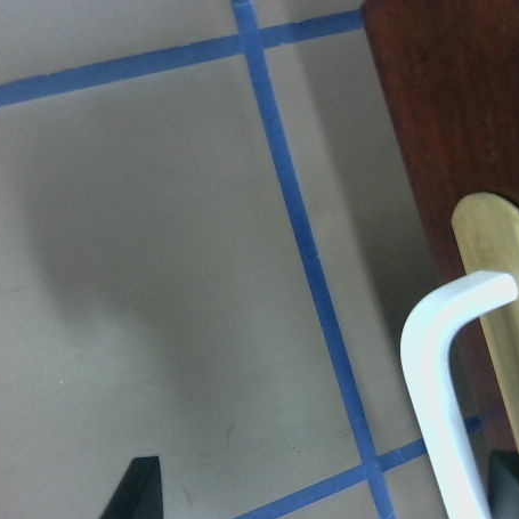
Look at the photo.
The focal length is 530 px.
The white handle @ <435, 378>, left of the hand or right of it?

Right.

